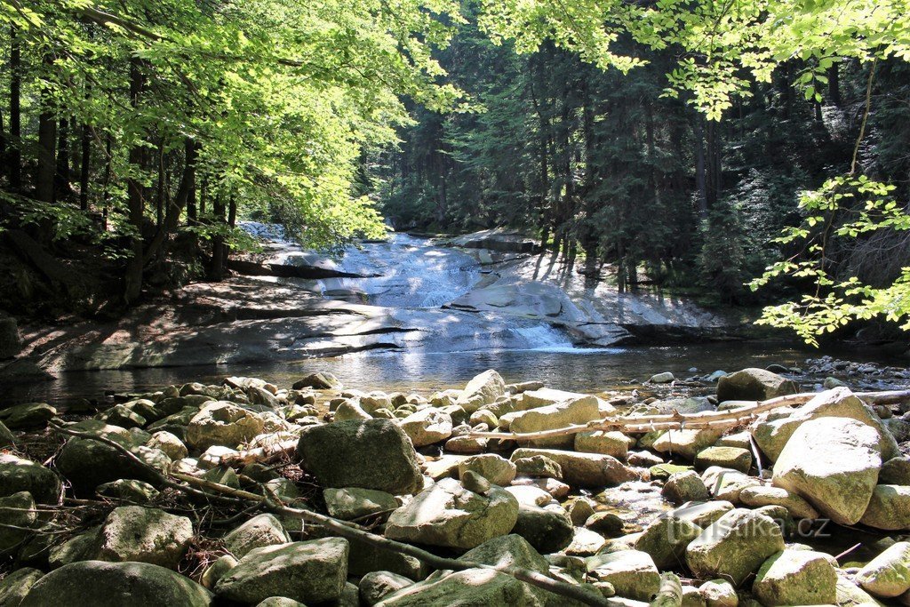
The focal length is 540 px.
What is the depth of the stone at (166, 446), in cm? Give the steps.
Opposite edges: (151, 434), (187, 456)
Physical span ≈ 33.5 cm
Apparent span = √((187 - 151)² + (456 - 434)²) = 42 px
Depth = focal length × physical span / apparent span = 540 × 33.5 / 42 = 430.7 cm
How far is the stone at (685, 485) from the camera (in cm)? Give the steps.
Opposite edges: (662, 490), (708, 490)
Physical span ≈ 36.1 cm
Apparent span = 708 - 662 = 46 px
Depth = focal length × physical span / apparent span = 540 × 36.1 / 46 = 423.8 cm
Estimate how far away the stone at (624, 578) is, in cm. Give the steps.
Opposite edges: (585, 565), (661, 579)
Physical span ≈ 41.6 cm
Apparent span = √((661 - 585)² + (579 - 565)²) = 77 px
Depth = focal length × physical span / apparent span = 540 × 41.6 / 77 = 291.7 cm
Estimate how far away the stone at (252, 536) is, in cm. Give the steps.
Opposite edges: (223, 546), (283, 525)
Physical span ≈ 35.3 cm
Apparent span = √((283 - 223)² + (546 - 525)²) = 64 px
Depth = focal length × physical span / apparent span = 540 × 35.3 / 64 = 297.8 cm
